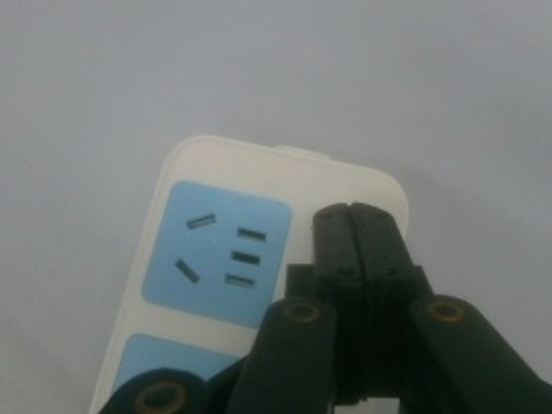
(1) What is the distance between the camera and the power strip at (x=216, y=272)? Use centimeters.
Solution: Roughly 12.1 centimeters from the viewpoint.
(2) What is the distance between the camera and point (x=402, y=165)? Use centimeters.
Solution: Roughly 15.3 centimeters from the viewpoint.
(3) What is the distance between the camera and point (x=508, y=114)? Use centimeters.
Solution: Roughly 15.4 centimeters from the viewpoint.
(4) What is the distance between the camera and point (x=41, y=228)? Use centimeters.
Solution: Roughly 15.8 centimeters from the viewpoint.
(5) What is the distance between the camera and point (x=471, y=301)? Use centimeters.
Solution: Roughly 14.1 centimeters from the viewpoint.
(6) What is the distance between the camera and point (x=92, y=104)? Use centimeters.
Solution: Roughly 16.6 centimeters from the viewpoint.
